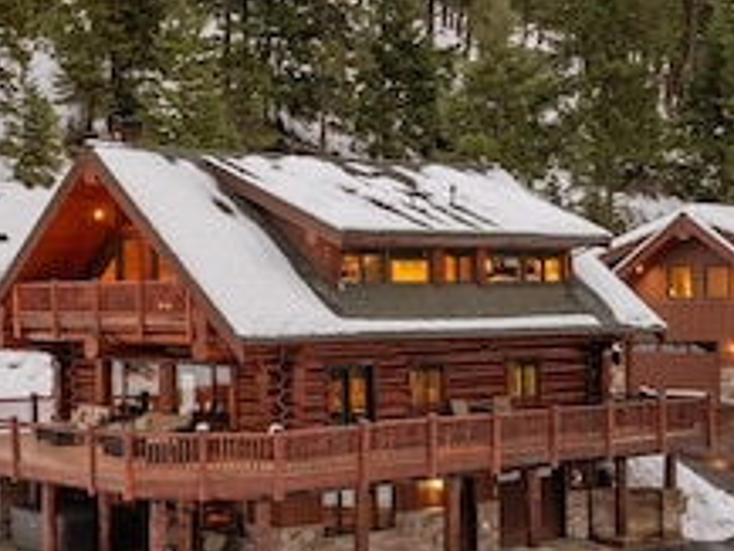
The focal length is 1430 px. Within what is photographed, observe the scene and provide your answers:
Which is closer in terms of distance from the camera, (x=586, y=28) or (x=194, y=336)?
(x=194, y=336)

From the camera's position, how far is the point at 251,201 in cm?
2837

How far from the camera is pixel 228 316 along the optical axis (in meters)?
24.2

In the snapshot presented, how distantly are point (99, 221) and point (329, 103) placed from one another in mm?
28579

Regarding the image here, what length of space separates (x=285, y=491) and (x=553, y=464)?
6942 mm

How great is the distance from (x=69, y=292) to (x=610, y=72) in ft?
110

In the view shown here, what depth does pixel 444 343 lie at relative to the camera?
28.9 m

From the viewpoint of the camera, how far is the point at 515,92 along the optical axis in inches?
2175

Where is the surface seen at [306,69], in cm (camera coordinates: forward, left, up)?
(5676, 241, 816)

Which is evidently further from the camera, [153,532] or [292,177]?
[292,177]

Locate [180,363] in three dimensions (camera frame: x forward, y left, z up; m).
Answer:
(27.93, 3.63, -1.73)

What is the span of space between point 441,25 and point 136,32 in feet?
98.6

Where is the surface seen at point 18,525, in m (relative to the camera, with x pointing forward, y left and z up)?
(26.87, 6.59, -4.78)

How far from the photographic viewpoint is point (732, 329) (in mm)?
48306

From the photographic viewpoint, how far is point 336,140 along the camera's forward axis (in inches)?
2284

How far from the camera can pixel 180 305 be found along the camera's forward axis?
25.3 metres

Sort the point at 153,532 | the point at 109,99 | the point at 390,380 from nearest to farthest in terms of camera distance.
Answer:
the point at 153,532 → the point at 390,380 → the point at 109,99

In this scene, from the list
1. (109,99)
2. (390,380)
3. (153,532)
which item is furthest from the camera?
(109,99)

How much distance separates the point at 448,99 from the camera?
56.0 metres

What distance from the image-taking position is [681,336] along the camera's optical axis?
48.7m

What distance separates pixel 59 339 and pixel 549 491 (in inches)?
426

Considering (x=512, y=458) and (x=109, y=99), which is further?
(x=109, y=99)

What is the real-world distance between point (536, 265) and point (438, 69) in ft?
91.3
